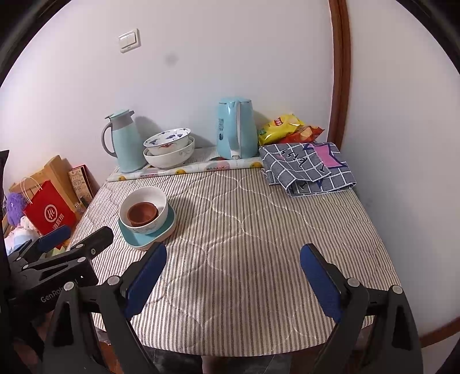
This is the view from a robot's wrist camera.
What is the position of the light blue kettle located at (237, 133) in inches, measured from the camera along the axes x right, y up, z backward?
(0.4, 7.1, -19.0)

